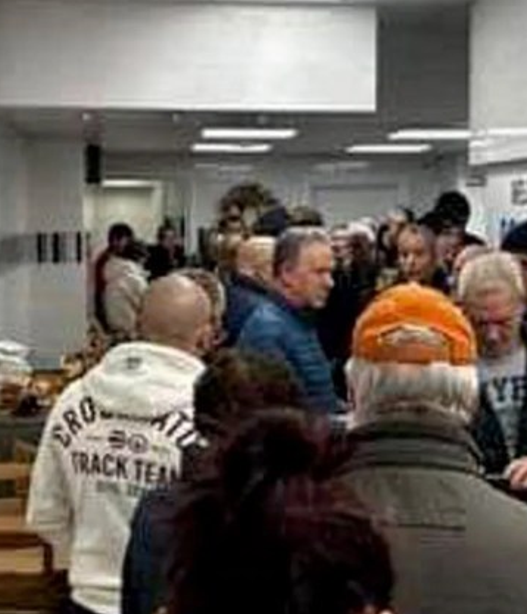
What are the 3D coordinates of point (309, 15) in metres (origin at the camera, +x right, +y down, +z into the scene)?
(0.23, -1.40, 8.58)

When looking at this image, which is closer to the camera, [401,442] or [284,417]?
[284,417]

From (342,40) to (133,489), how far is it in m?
4.81

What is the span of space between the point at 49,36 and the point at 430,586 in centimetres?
663

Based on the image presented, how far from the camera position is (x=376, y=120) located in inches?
518

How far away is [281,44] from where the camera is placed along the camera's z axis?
337 inches

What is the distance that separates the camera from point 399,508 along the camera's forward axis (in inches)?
91.1

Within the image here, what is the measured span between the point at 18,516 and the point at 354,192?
53.1 ft

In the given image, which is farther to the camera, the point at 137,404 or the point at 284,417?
the point at 137,404

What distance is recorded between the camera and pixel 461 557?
7.49ft

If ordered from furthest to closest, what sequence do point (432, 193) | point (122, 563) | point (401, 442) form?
point (432, 193)
point (122, 563)
point (401, 442)

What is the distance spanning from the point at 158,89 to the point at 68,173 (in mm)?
3977

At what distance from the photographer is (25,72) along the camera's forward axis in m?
8.57

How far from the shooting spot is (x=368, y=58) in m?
8.70

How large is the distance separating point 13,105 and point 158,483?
481 centimetres

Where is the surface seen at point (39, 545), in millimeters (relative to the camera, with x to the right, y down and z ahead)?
(-704, 747, 5489)

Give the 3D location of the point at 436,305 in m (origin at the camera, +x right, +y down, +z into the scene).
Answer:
(0.25, 0.00, 2.52)

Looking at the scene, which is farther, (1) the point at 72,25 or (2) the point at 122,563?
(1) the point at 72,25

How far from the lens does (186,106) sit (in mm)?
8667

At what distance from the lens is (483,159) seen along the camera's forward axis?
860 cm

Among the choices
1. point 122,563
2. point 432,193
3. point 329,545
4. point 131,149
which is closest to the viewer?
point 329,545

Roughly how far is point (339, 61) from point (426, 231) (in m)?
1.18

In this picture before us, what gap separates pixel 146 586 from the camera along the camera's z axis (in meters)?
3.24
